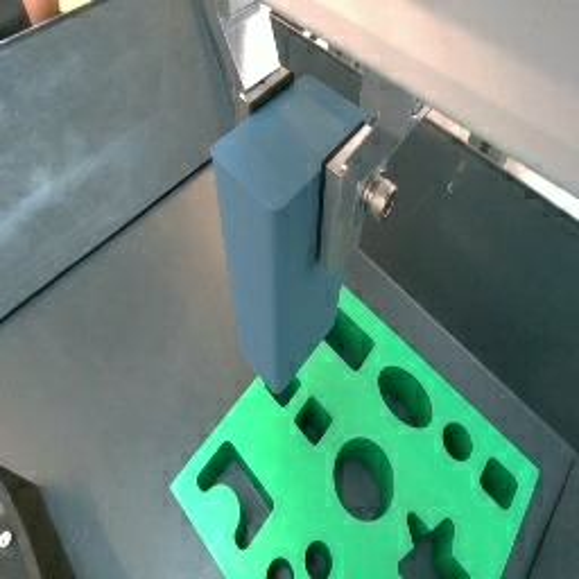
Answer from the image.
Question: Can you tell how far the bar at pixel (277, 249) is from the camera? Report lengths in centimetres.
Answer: 11.6

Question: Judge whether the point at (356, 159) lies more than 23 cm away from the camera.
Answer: No.

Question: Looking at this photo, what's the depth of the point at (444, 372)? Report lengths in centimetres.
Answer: 40.3

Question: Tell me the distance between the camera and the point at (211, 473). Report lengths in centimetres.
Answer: 32.9

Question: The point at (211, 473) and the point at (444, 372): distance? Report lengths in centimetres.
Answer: 26.9

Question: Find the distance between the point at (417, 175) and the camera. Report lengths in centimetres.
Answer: 38.9

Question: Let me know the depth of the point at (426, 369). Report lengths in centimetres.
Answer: 35.1

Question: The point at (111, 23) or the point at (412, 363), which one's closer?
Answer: point at (412, 363)

